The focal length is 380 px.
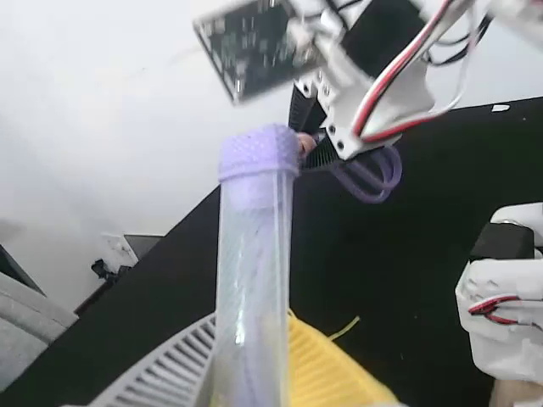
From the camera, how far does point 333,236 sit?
0.438m

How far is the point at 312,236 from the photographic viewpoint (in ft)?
1.481

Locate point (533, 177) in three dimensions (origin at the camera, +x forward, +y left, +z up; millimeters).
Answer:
(400, -280, 22)

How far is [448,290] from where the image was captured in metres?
0.332

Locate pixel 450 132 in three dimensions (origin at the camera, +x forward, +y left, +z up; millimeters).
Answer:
(517, -250, 88)

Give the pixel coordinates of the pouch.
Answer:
(254,280)

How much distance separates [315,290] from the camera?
1.270 feet

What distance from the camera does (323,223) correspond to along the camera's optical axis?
46.4 centimetres

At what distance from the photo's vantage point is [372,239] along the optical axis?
413 mm

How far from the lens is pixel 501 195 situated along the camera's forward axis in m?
0.397

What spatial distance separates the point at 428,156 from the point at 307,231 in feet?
0.609

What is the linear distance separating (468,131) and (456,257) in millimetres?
225

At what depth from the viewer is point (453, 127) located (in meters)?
0.525

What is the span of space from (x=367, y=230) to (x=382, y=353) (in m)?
0.148

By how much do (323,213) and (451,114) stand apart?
0.247 m
